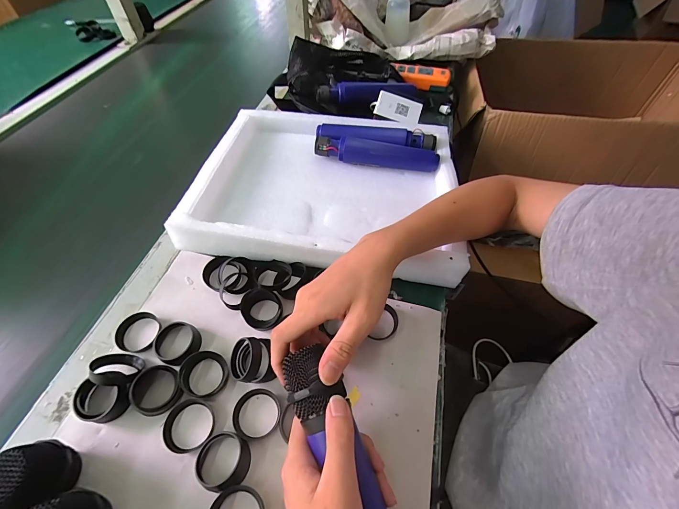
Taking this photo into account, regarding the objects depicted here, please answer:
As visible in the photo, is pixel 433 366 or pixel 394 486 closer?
pixel 394 486

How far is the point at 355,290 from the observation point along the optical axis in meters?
0.258

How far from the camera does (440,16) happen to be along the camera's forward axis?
766mm

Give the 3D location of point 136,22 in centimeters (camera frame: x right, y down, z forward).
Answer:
(-53.3, -60.9, 79.3)

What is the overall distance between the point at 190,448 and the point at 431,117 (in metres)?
0.654

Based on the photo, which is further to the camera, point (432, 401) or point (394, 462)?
point (432, 401)

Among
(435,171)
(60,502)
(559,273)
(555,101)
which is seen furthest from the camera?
(555,101)

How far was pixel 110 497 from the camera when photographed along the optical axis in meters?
0.256

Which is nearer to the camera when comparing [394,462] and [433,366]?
[394,462]

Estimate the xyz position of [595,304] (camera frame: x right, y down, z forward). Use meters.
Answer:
(0.246, 0.049, 0.291)

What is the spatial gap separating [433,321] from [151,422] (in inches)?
12.14

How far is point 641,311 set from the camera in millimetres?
237

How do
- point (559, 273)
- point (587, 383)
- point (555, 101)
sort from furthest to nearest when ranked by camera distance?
1. point (555, 101)
2. point (559, 273)
3. point (587, 383)

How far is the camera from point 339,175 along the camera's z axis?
0.467 metres

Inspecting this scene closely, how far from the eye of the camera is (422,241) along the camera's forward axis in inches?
12.45

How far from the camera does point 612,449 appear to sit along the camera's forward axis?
0.256 metres

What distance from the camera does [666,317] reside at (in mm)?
225

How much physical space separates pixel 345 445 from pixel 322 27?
0.827 metres

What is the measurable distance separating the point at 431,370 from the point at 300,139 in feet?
1.350

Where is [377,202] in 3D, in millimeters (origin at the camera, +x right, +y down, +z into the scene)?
(54, -75, 435)

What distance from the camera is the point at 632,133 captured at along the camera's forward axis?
1.980 ft

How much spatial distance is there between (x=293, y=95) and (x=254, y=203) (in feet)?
0.946

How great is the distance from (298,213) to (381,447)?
287 mm
